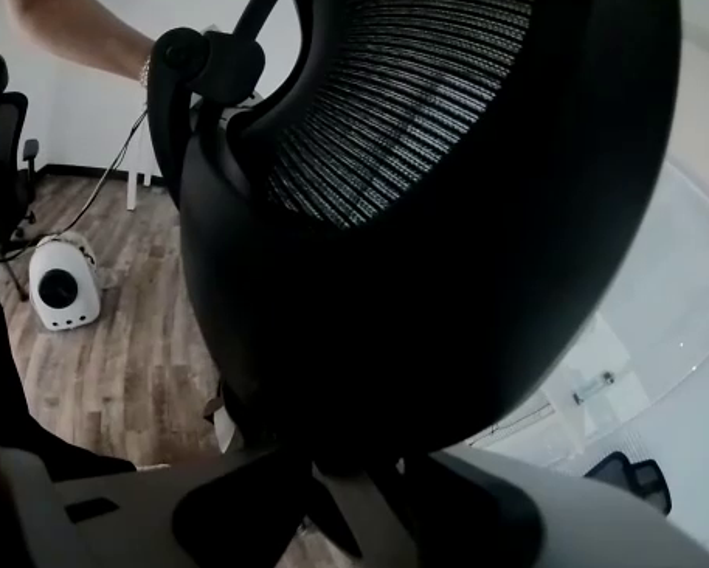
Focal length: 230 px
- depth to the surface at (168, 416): 75 cm
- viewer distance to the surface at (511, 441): 97 cm
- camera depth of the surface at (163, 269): 129 cm
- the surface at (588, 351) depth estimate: 95 cm
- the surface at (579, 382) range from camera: 93 cm
